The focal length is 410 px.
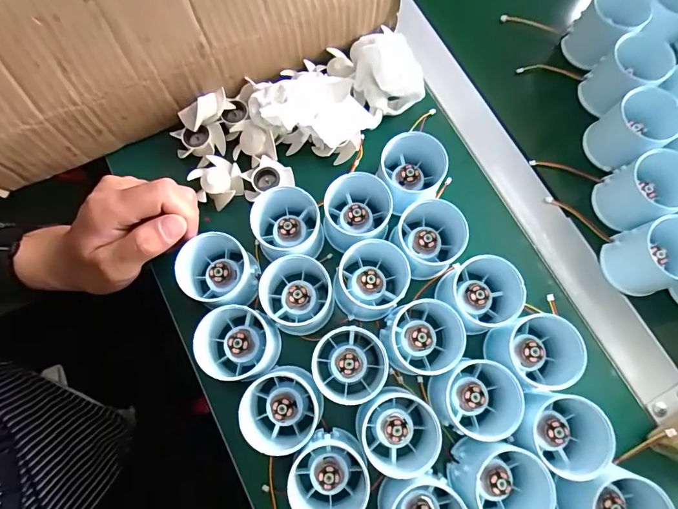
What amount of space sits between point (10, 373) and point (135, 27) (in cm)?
37.2

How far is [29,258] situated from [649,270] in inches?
18.97

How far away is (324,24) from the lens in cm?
35.3

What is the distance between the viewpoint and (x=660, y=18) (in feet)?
1.190

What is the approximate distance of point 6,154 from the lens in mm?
322

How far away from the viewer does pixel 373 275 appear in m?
0.308

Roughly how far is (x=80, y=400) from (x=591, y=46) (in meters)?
0.650

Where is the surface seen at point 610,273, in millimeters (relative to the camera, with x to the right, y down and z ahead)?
(229, 16, 344)

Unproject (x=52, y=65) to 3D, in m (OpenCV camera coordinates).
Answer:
(-0.210, -0.138, 0.299)

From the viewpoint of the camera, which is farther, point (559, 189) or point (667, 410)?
point (559, 189)

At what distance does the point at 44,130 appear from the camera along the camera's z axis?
0.319 m

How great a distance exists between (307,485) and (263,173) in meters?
0.246

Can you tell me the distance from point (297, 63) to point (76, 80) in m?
0.181

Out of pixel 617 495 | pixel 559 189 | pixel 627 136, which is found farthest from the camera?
pixel 559 189

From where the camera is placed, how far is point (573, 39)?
40.9cm

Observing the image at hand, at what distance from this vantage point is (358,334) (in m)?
0.327

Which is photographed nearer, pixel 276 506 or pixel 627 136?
pixel 276 506

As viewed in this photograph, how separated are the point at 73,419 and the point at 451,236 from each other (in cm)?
42.4

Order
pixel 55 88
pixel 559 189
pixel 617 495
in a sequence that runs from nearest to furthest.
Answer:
pixel 617 495 → pixel 55 88 → pixel 559 189

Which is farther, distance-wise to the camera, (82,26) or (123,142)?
(123,142)

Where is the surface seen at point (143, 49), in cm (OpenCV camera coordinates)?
(-15.0, -15.7, 31.2)

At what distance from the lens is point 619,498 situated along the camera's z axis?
275 millimetres

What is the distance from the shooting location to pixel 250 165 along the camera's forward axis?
1.180 feet
